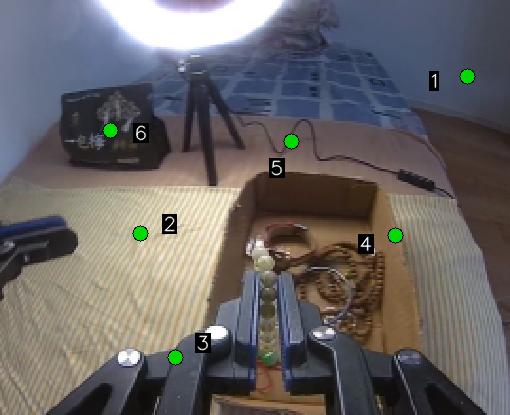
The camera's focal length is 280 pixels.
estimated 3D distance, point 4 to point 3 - 0.266 m.
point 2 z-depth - 0.367 m.
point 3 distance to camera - 0.069 m.
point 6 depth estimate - 0.453 m.
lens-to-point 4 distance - 0.271 m.
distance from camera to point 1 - 1.227 m.
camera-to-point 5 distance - 0.530 m.
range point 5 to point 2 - 0.325 m.
